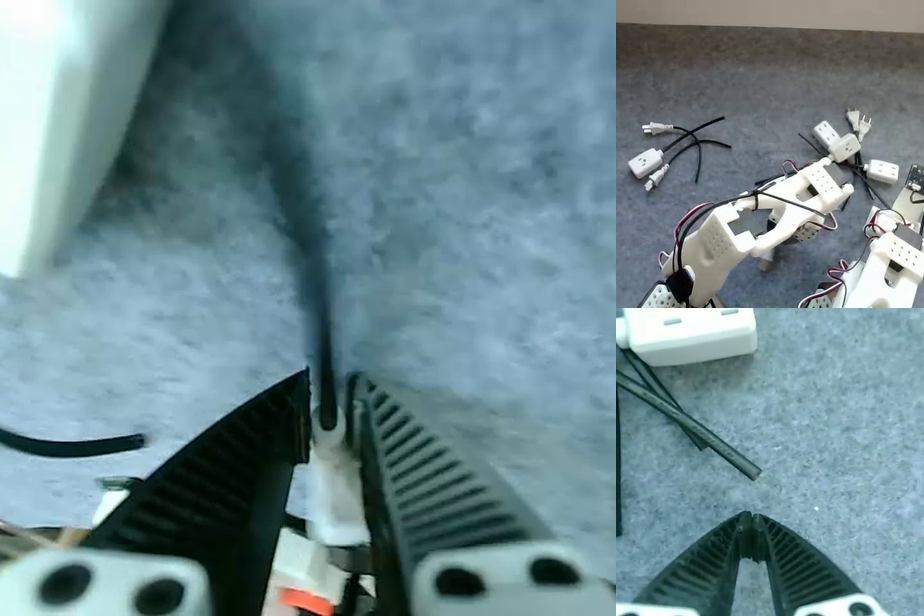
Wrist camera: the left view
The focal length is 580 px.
Prompt: Please determine how far apart the white two-prong plug at (333,450) and the white outlet socket at (19,115) are.
A. 9cm B. 6cm
Response: A

Prompt: Please determine how far apart the grey carpeted table at (543,192) and pixel (170,310) are.
A. 28cm B. 18cm C. 8cm D. 12cm
Response: C

Prompt: Please determine how far apart pixel (509,403) and pixel (451,87) are.
A. 7cm B. 10cm
Response: A

Prompt: Please determine how far apart pixel (314,388) and pixel (474,432) are. No need to be exact.
Response: 4cm

Prompt: Please determine how far apart pixel (456,296) and pixel (100,318) are.
A. 18cm B. 4cm C. 8cm D. 2cm
Response: C

Prompt: So how much further back is the white two-prong plug at (333,450) than the white outlet socket at (19,115), then?
A. 7cm B. 4cm
Response: A

Prompt: Determine whether the grey carpeted table at (543,192) is positioned at a distance of less than 3cm from the camera.
A. No B. Yes
Response: A

